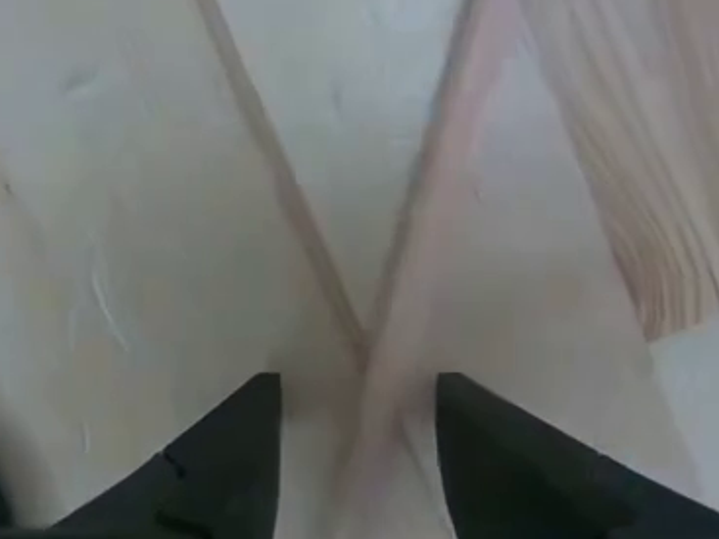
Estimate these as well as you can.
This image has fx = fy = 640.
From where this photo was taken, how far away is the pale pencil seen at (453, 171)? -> Close to 10.4 centimeters.
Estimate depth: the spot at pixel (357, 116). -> It's about 10.1 centimeters away.
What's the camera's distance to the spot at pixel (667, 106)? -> Its depth is about 10.5 centimeters.
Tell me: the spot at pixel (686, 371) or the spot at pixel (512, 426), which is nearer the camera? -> The spot at pixel (512, 426).
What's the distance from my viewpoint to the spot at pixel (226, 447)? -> 7.5 centimeters from the camera.
